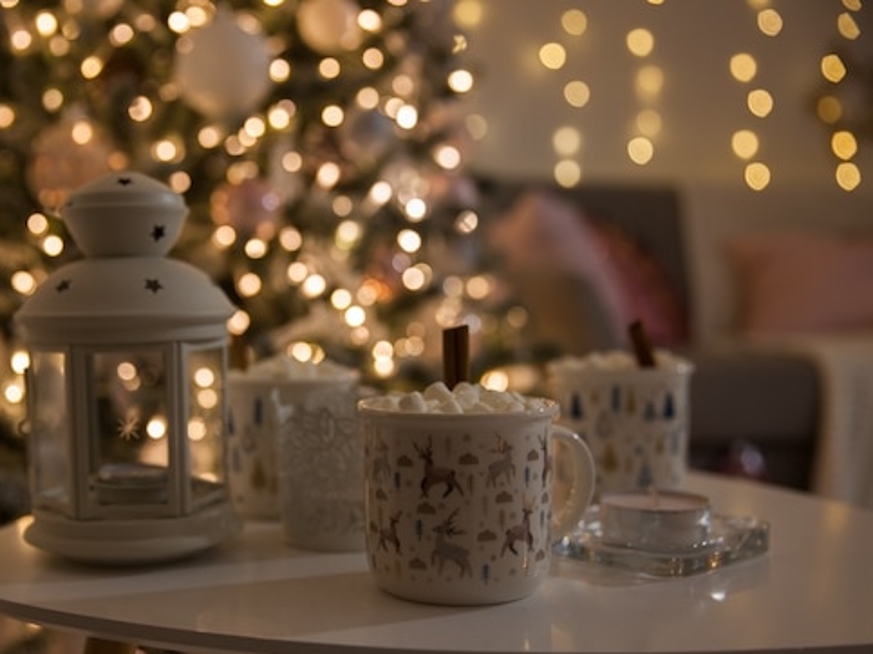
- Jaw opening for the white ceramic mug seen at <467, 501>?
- The true width of the white ceramic mug seen at <467, 501> is 4.2 inches.
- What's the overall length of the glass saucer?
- Taking its longest dimension, the glass saucer measures about 5.1 inches.
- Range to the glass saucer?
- The depth at the glass saucer is 38.2 inches.
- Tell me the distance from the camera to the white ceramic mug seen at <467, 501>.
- The white ceramic mug seen at <467, 501> lies at roughly 35.9 inches from the camera.
